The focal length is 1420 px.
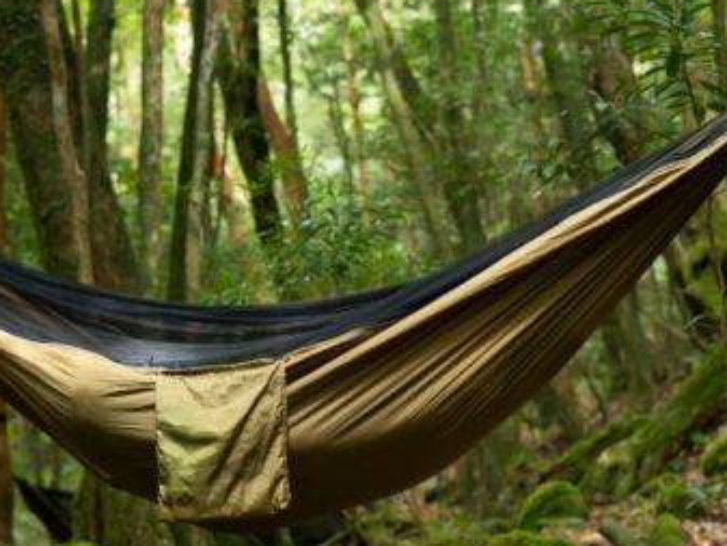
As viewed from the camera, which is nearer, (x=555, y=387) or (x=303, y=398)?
(x=303, y=398)

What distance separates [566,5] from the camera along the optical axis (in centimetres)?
580

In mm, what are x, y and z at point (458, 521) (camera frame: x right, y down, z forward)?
(404, 1053, 6010)

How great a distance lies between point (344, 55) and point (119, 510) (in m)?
7.02

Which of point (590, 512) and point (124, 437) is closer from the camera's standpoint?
point (124, 437)

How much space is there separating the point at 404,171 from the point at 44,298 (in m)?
4.85

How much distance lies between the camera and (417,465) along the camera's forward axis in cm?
271

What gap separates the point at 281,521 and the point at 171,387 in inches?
12.9

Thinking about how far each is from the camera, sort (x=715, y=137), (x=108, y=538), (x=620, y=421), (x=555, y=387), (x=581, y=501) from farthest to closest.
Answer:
1. (x=555, y=387)
2. (x=620, y=421)
3. (x=581, y=501)
4. (x=108, y=538)
5. (x=715, y=137)

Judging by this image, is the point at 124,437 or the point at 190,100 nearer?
the point at 124,437

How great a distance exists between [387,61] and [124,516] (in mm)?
2465

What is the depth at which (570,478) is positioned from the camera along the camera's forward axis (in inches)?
247

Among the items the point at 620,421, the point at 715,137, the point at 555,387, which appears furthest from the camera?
the point at 555,387

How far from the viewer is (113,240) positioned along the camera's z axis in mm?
5005

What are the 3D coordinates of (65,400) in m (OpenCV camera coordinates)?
(-0.55, 0.24, 2.65)

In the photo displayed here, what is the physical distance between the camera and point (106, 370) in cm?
266

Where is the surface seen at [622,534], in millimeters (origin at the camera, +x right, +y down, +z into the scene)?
(693, 699, 3774)

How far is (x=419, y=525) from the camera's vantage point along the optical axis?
5.77m

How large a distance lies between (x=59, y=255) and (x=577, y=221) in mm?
1788

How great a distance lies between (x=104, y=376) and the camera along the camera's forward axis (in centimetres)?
265

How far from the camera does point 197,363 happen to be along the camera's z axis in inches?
106

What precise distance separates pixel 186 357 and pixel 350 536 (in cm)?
236

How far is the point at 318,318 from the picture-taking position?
282cm
